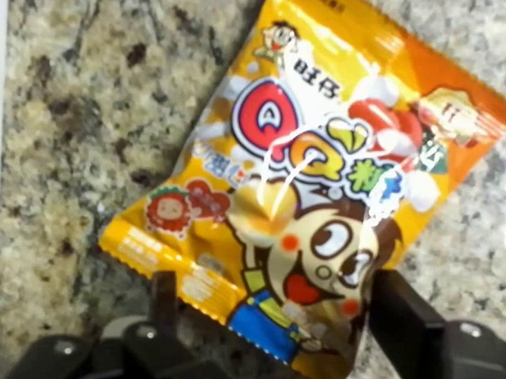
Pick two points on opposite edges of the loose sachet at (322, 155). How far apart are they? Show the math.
True span ≈ 10.0 cm
Endpoints: (214, 320), (405, 32)
Span in the image = √((405 − 214)² + (320 − 32)²) = 346 px
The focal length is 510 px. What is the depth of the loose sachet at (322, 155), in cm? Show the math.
Distance from the camera = focal length × true span / span in the image = 510 × 10.0 / 346 = 14.7 cm
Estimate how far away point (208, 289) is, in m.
0.157
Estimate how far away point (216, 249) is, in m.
0.155
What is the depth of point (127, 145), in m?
0.176
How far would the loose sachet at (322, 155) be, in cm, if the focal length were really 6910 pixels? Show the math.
Distance from the camera = focal length × true span / span in the image = 6910 × 10.0 / 346 = 199.7 cm
